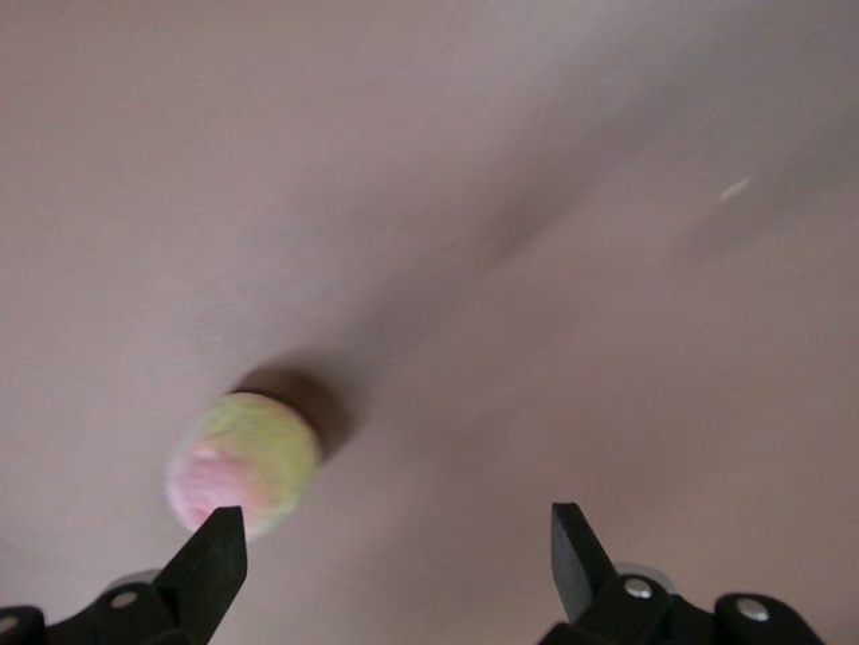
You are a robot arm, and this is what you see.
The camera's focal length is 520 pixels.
Along the viewing direction, how far away is the pinkish-tan peach? Give it in m. Just the number.
Answer:
0.250
Let me know whether the pinkish-tan peach exceeds 0.06 m in width. Answer yes or no.
Answer:
yes
